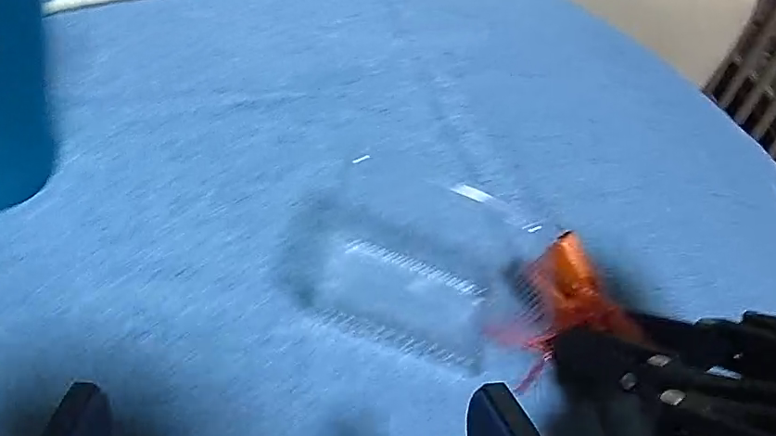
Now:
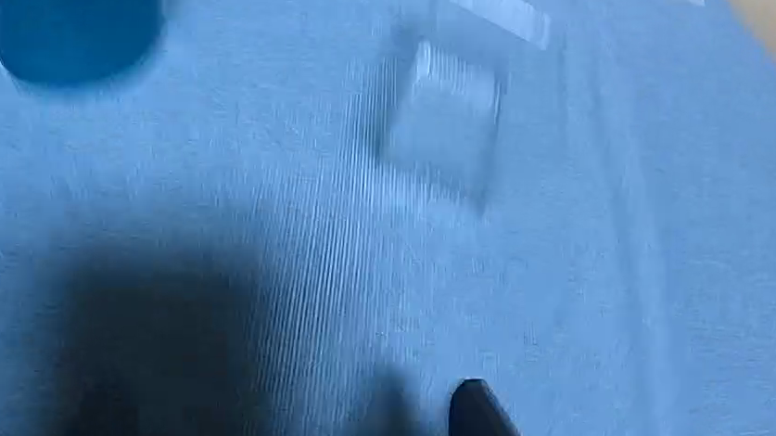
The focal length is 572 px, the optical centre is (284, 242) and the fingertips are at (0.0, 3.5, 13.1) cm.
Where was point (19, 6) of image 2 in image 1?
out of view
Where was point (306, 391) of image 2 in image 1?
out of view
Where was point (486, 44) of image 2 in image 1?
[334, 91]
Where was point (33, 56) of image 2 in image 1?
out of view
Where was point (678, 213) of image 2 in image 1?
[546, 183]
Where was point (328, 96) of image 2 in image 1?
[213, 166]
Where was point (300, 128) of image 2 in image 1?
[198, 197]
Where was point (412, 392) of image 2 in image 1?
out of view
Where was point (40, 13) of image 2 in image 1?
out of view
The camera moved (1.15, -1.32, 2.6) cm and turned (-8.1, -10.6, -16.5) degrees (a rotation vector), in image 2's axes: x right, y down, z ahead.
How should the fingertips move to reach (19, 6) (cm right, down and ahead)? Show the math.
Match in image 1: out of view, so can't triangulate
Depth by eye ≈ 15.0 cm
Right of the camera ≈ -8.1 cm
Down from the camera ≈ -7.2 cm
From the fingertips = (right, down, depth) − fingertips = (-8.1, -7.2, 15.0) − (0.0, 3.5, 13.1) = (-8.1, -10.7, 1.9) cm
Between the fingers? no
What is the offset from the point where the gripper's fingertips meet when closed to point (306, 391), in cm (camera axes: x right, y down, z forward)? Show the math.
Match in image 1: out of view, so can't triangulate
Depth by eye ≈ 14.5 cm
Right of the camera = (x − centre x) × depth ÷ focal length = (306 − 284) × 14.5 ÷ 572 = 0.6 cm
Down from the camera = (y − centre y) × depth ÷ focal length = (391 − 242) × 14.5 ÷ 572 = 3.8 cm
From the fingertips = (right, down, depth) − fingertips = (0.6, 3.8, 14.5) − (0.0, 3.5, 13.1) = (0.6, 0.3, 1.4) cm
Between the fingers? maybe
